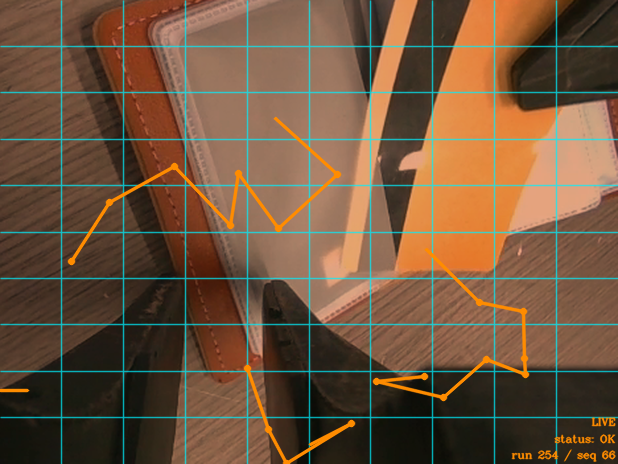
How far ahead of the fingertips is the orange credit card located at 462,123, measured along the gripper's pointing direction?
3.8 cm.
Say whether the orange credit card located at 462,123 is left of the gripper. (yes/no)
No.
